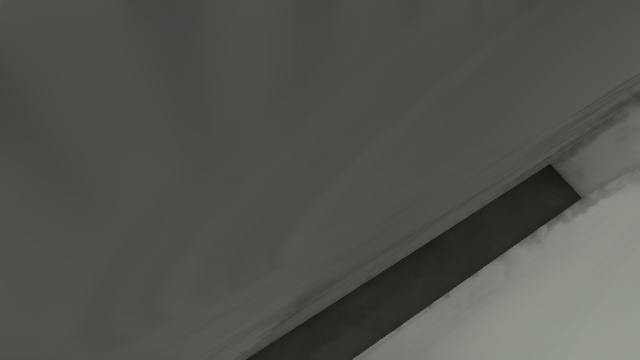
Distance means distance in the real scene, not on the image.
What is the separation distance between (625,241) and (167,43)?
1.689ft

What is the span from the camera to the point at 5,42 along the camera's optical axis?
0.066 metres

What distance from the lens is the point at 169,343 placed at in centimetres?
34.4

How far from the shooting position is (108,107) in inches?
3.54

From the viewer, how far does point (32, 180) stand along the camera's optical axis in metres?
0.096

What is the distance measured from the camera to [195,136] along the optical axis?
117mm

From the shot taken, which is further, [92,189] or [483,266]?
[483,266]

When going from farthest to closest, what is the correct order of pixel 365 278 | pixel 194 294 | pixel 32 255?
pixel 365 278 → pixel 194 294 → pixel 32 255

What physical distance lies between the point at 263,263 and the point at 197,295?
5.2 centimetres

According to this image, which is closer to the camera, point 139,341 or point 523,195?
point 139,341

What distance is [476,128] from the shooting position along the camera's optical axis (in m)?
0.312

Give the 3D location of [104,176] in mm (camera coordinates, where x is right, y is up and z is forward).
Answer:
(-61, 1, 109)

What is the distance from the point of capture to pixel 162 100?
9.7 cm

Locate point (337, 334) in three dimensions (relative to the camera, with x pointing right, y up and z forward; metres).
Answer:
(0.052, -0.455, 1.138)

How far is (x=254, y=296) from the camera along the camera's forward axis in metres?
0.382

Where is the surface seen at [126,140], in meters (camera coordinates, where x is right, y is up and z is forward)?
(-0.051, 0.010, 0.102)

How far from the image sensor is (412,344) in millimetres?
684

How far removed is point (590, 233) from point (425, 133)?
0.525 metres

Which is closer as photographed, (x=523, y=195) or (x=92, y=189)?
(x=92, y=189)

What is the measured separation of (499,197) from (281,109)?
4.569ft

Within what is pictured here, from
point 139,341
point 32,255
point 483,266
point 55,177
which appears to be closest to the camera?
point 55,177

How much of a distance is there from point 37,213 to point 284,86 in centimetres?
7.9

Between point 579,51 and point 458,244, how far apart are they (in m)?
1.069
